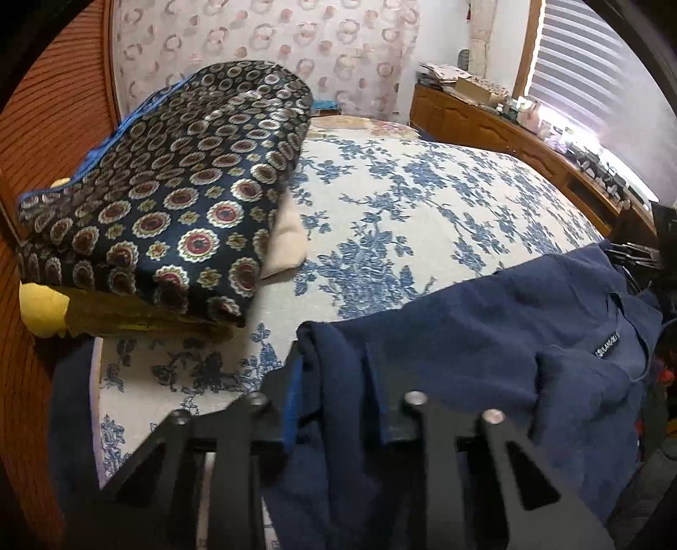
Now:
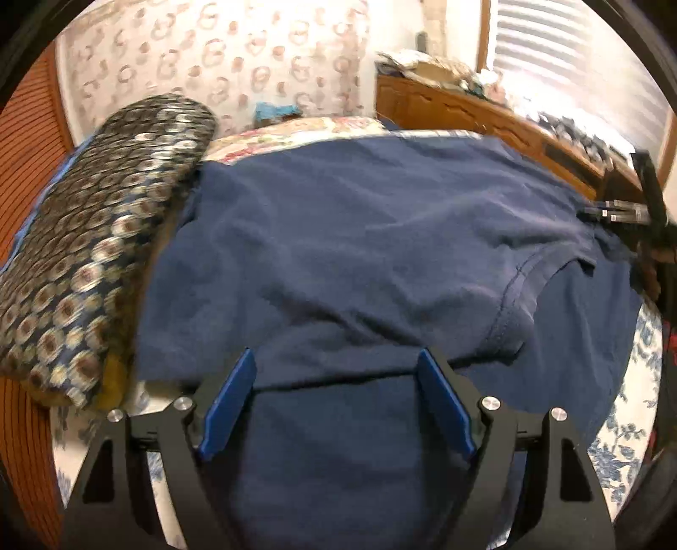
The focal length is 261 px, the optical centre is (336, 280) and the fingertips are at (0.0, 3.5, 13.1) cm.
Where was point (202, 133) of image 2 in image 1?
[306, 105]
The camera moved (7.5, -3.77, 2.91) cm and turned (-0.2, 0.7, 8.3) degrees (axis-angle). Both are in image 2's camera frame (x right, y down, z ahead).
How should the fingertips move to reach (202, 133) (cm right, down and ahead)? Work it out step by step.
Match in image 1: (306, 105)
Lens distortion: too large to triangulate
Depth ≈ 21.9 cm
Right of the camera ≈ -14.3 cm
Down from the camera ≈ -15.7 cm
Offset = (right, down, depth) - fingertips = (-14.3, -15.7, 21.9) - (0.0, 3.5, 13.1) = (-14.3, -19.2, 8.8) cm
Between the fingers? no
